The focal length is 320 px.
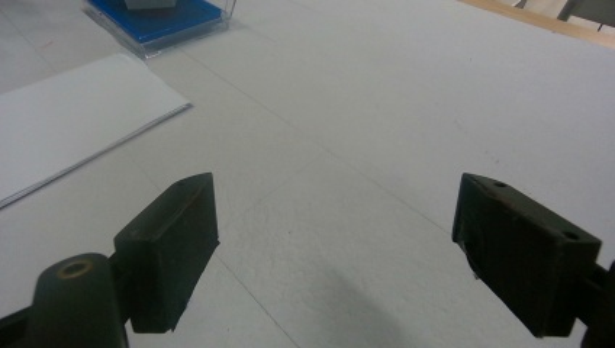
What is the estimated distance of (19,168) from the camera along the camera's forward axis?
7.20 inches

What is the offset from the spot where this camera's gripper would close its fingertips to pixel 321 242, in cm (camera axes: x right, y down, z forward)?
(-0.2, 2.9, 4.8)

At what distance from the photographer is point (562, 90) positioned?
258mm

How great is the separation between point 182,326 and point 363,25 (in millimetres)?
309

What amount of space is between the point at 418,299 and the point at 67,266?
133 millimetres

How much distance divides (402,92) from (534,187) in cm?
11.3

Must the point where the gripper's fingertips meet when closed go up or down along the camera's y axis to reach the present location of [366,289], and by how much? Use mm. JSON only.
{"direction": "down", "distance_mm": 47}

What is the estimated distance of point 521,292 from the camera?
7.1 cm

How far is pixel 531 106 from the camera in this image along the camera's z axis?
0.796ft

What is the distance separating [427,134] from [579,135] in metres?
0.111

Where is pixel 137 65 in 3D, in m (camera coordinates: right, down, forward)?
(-0.140, -0.089, 0.259)

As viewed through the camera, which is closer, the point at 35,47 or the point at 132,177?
the point at 132,177

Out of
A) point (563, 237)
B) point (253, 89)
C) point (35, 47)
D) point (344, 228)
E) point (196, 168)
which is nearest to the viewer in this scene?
point (563, 237)

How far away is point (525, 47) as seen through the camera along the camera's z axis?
30.5cm

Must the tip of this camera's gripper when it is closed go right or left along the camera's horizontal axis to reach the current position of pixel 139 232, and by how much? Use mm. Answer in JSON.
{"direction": "left", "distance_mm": 43}

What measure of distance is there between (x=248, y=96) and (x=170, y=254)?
0.187 m

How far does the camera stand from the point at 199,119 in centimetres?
21.9

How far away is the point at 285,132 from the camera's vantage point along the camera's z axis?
0.213 meters

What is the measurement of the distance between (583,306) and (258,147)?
0.557 ft

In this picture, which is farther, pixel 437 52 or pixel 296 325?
pixel 437 52

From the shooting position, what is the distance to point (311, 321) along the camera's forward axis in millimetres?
135

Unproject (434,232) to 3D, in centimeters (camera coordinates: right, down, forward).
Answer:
(6.7, 3.1, 16.6)

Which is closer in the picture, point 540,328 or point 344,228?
point 540,328

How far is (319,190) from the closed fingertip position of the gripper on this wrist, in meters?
0.069

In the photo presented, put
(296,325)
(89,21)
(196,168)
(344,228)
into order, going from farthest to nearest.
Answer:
(89,21) → (196,168) → (344,228) → (296,325)

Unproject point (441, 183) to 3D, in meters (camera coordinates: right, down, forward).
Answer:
(0.081, 0.006, 0.188)

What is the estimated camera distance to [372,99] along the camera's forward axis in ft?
0.788
